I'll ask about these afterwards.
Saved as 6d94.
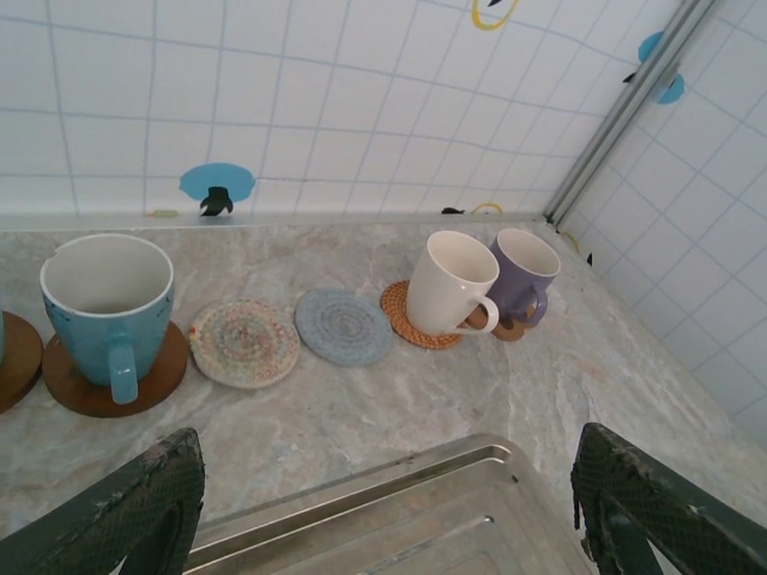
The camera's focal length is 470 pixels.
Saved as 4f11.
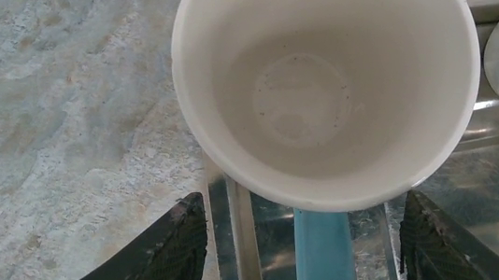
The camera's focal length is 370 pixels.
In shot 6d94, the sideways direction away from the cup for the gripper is right.
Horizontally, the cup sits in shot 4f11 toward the right.
